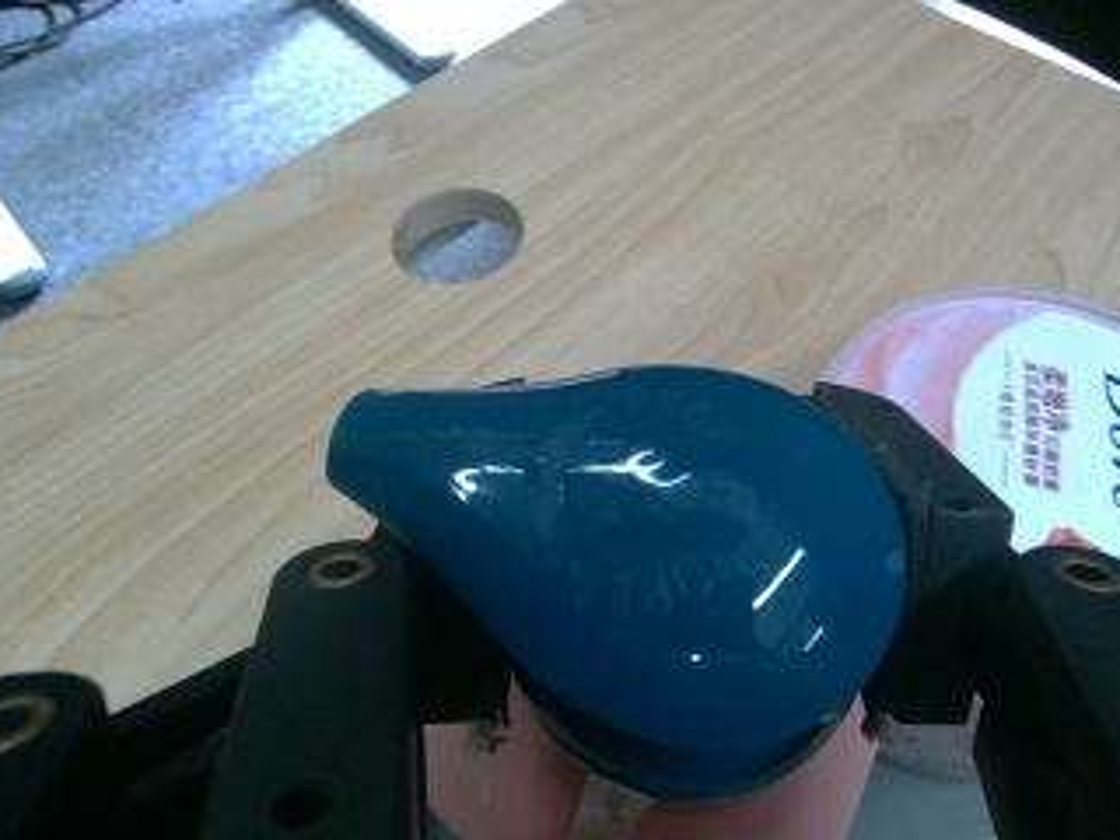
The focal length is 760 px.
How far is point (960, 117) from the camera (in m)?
0.315
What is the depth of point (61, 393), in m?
0.255
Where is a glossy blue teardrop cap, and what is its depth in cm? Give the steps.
Pixel: (645, 512)
Endpoints: (503, 643), (783, 394)
Size in pixels = √((783 − 503)² + (643 − 394)²) = 375 px
Real size ≈ 3.7 cm
Distance = focal length × real size / size in pixels = 760 × 3.7 / 375 = 7.5 cm
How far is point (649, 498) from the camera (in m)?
0.069
